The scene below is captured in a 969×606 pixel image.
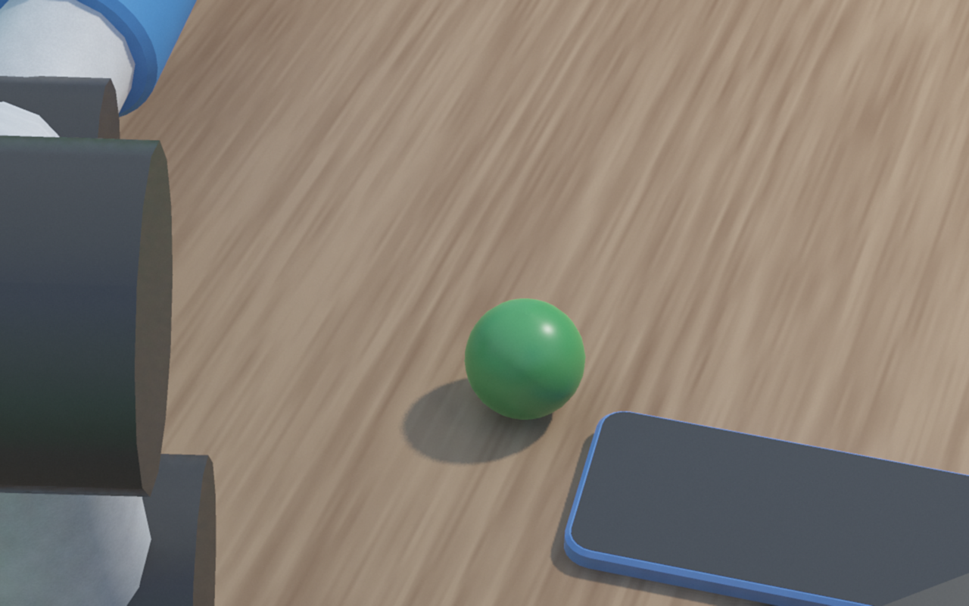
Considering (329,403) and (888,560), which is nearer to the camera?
(888,560)

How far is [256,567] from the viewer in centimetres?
86.7

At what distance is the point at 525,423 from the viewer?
926mm

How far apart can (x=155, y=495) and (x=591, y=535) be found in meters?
0.24

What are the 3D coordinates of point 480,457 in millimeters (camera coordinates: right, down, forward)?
(-1, 54, 912)

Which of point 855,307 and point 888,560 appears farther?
point 855,307

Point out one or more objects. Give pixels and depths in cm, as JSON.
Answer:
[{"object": "ball", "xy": [525, 358], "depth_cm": 89.9}]

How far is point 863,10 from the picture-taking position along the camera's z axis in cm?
113.8

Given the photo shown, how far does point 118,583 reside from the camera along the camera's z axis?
2.077 ft

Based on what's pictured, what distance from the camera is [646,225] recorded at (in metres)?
1.02

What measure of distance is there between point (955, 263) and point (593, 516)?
21.1 cm

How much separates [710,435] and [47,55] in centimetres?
27.1

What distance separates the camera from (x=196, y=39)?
43.37 inches

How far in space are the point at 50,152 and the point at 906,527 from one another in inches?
17.46

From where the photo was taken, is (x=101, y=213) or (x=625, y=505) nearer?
(x=101, y=213)

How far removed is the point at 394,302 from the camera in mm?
974

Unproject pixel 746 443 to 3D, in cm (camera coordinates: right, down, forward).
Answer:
(9.2, 4.9, 91.1)

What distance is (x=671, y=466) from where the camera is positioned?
90.0cm
